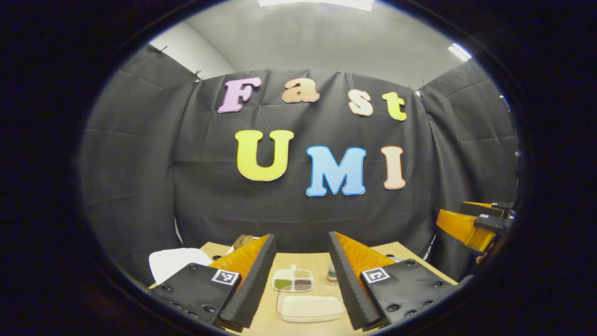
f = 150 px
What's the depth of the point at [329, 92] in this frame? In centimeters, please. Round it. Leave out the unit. 88
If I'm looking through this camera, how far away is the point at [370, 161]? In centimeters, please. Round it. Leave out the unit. 85
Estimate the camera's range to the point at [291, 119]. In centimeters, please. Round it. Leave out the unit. 88
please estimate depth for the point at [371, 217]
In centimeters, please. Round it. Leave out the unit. 81
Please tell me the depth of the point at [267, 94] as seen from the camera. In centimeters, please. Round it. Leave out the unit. 89
